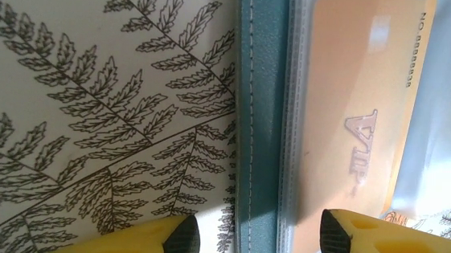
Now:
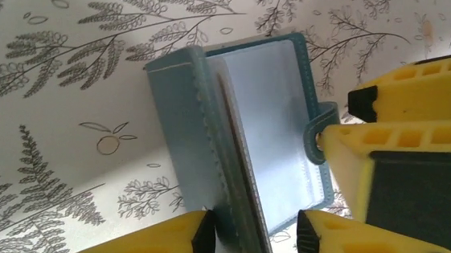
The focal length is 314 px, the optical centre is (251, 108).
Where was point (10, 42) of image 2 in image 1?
out of view
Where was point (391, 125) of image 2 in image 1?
out of view
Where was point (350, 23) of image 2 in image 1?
out of view
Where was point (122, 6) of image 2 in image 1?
out of view
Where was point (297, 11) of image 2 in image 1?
out of view
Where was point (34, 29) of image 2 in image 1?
out of view
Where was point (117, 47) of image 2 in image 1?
out of view
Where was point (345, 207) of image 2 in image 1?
out of view
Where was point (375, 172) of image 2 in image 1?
out of view
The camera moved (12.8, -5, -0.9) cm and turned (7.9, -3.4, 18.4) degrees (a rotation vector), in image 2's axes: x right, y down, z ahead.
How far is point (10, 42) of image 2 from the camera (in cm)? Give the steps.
Match in image 1: out of view, so can't triangulate
Estimated depth: about 11.2 cm
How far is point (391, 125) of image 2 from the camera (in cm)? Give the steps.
Match in image 1: out of view, so can't triangulate
Estimated depth: about 11.9 cm
